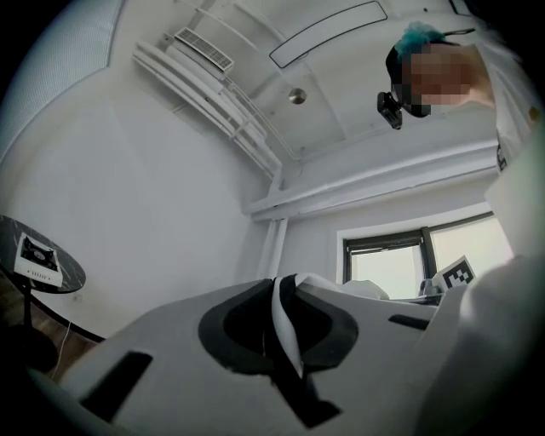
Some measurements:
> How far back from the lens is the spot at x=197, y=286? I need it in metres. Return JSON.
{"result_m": 1.21}
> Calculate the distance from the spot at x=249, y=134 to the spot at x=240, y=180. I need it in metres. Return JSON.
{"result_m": 0.71}
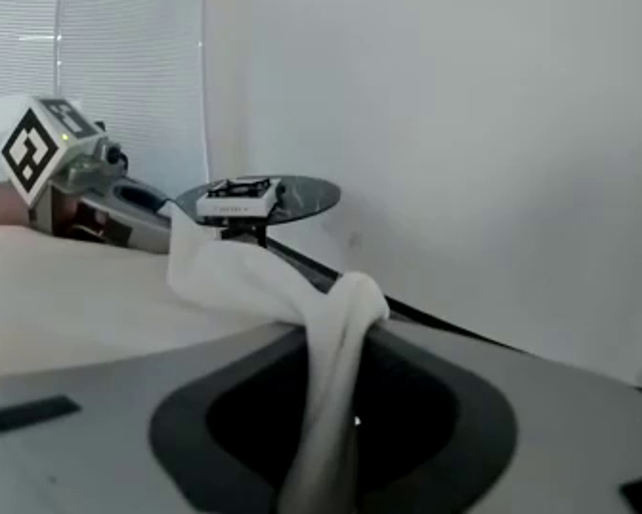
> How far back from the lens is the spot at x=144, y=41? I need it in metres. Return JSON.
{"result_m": 1.58}
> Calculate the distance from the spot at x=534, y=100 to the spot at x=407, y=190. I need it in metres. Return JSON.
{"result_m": 0.70}
